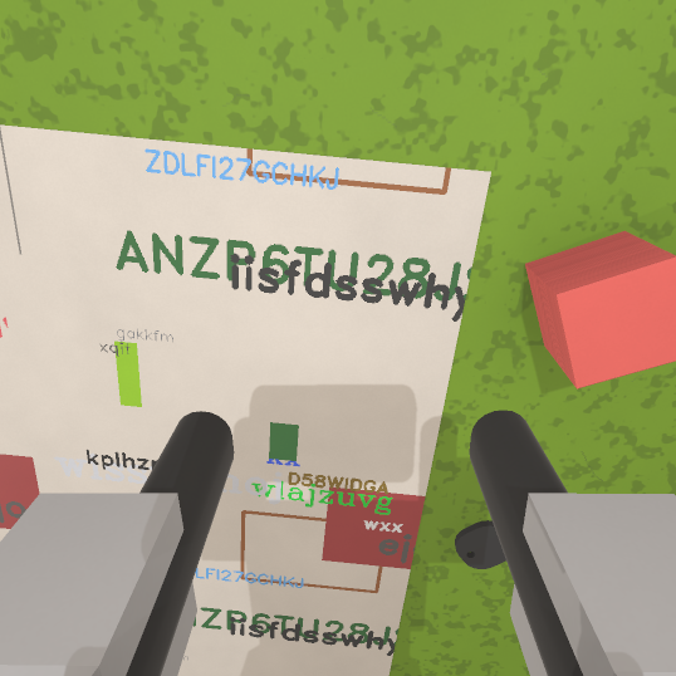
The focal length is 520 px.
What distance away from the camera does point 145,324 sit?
0.671ft

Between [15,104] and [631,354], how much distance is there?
0.707 feet

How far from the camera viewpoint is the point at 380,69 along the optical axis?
16.5 centimetres

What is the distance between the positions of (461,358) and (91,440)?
163mm

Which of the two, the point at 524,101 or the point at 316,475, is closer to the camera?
the point at 524,101

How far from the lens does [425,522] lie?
240 millimetres

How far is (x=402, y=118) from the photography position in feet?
0.56

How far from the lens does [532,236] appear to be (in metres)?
0.18

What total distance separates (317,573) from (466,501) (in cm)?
8.3

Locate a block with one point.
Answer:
(610, 308)

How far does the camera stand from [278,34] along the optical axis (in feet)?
0.53

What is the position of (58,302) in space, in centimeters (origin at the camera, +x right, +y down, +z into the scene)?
(-10.8, -1.4, 20.2)

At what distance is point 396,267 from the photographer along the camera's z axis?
0.19 m

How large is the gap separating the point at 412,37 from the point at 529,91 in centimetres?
4.0

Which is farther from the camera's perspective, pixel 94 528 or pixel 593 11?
pixel 593 11

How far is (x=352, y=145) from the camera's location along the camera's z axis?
6.88 inches

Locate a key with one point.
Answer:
(480, 545)

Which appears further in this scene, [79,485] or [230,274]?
[79,485]

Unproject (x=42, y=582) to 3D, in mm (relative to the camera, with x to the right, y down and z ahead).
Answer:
(-40, 33, 71)
